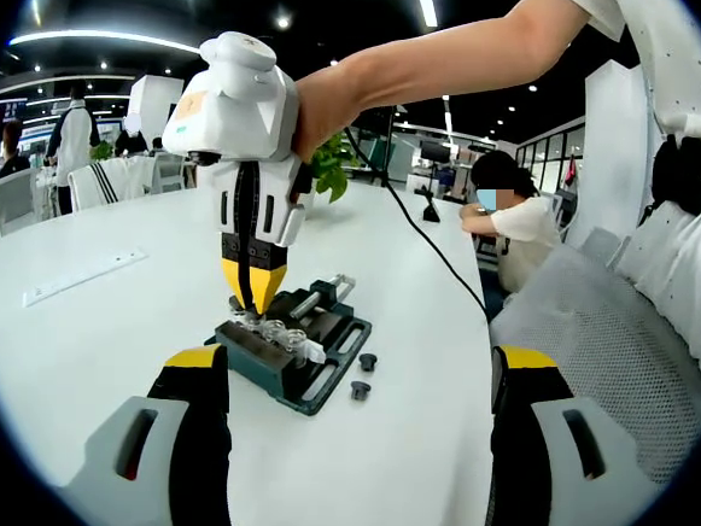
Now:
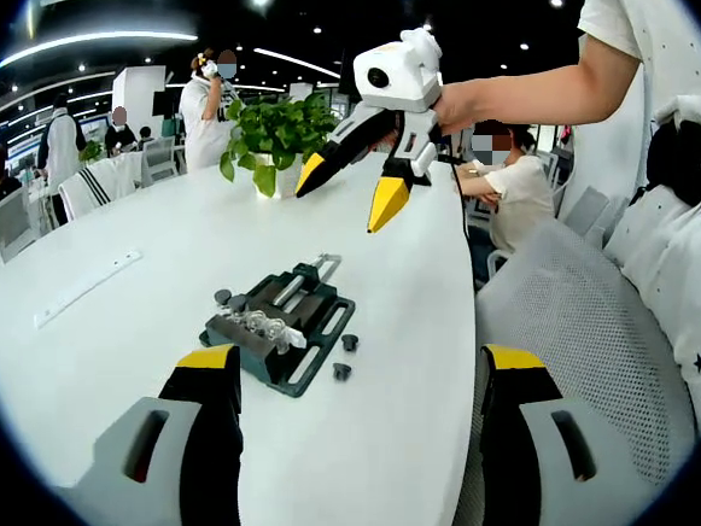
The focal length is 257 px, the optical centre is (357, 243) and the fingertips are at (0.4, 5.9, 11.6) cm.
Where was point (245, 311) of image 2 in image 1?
[261, 320]
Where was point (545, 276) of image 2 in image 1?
[559, 299]
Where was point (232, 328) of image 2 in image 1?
[244, 335]
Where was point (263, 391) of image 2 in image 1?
[275, 406]
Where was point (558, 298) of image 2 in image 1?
[571, 318]
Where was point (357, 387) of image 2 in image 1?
[374, 407]
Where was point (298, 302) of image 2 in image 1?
[313, 319]
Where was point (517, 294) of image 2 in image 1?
[530, 319]
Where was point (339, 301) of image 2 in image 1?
[355, 321]
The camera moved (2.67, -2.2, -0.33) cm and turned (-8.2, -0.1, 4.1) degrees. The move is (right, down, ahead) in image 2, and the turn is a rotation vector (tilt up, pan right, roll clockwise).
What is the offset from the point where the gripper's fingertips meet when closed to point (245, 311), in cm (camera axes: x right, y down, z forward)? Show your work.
In image 1: (261, 320)
Lens distortion: too large to triangulate
Depth ≈ 22.8 cm
Right of the camera ≈ -10.9 cm
Down from the camera ≈ 6.7 cm
Offset = (right, down, depth) − fingertips = (-10.9, 6.7, 22.8) − (0.4, 5.9, 11.6) = (-11.3, 0.8, 11.2) cm
Between the fingers? no
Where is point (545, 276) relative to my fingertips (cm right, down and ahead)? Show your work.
In image 1: (559, 299)
Lens distortion: too large to triangulate
Depth ≈ 24.7 cm
Right of the camera ≈ 22.8 cm
Down from the camera ≈ 4.1 cm
Offset = (right, down, depth) − fingertips = (22.8, 4.1, 24.7) − (0.4, 5.9, 11.6) = (22.4, -1.8, 13.1) cm
Between the fingers? no
